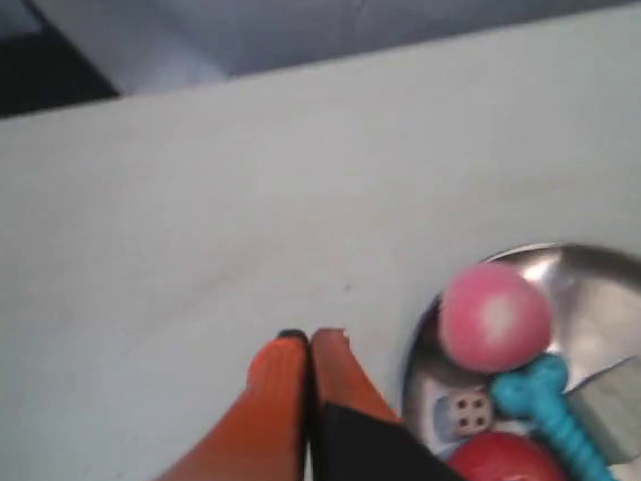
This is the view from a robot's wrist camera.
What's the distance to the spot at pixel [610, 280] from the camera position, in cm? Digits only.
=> 44.2
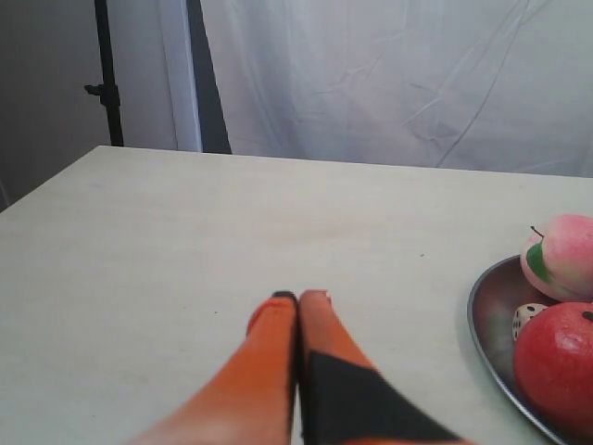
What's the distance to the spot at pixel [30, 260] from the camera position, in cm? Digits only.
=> 46.3
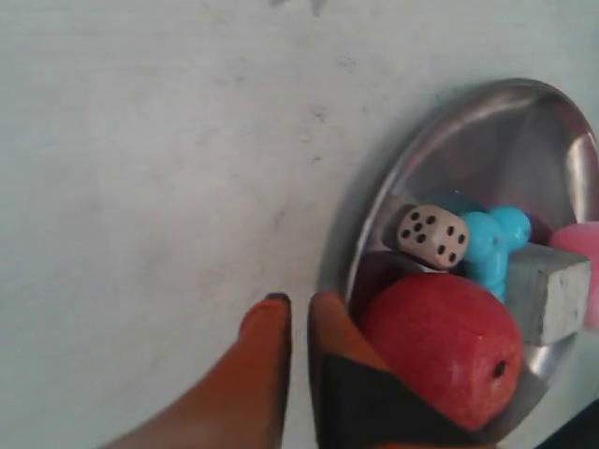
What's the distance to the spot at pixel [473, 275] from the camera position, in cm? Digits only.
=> 28.3
